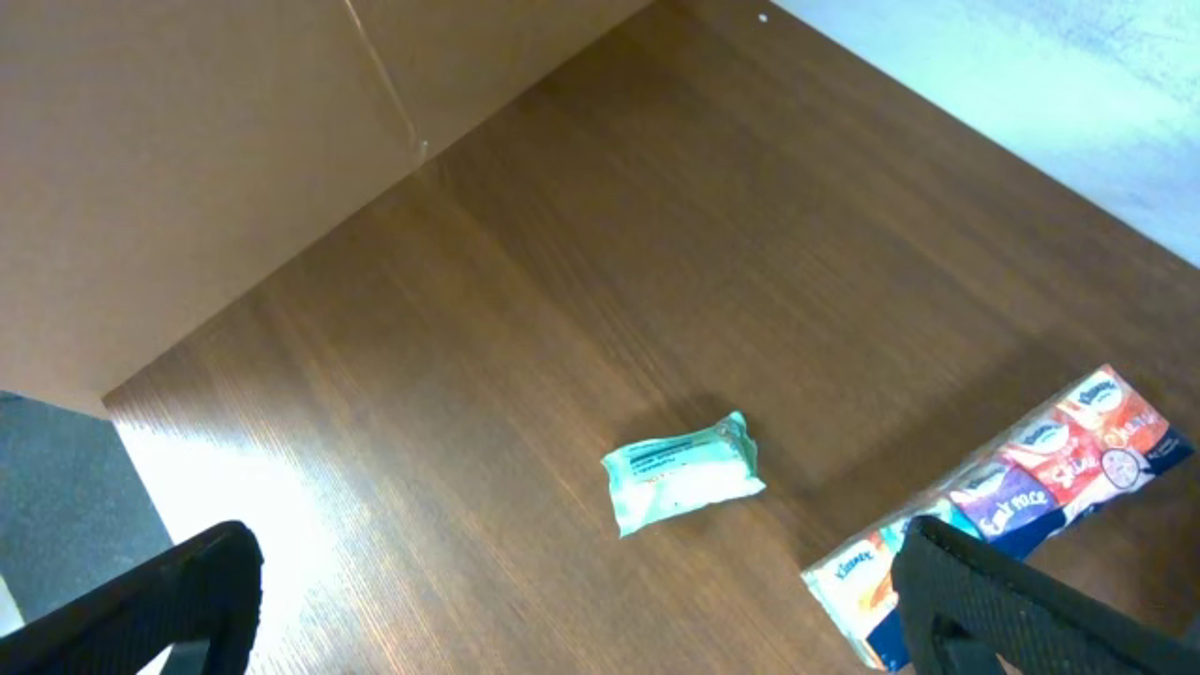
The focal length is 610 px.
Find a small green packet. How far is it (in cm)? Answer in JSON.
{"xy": [677, 475], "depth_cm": 45.1}
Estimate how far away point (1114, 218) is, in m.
0.541
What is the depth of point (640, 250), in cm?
57.9
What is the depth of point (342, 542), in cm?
49.9
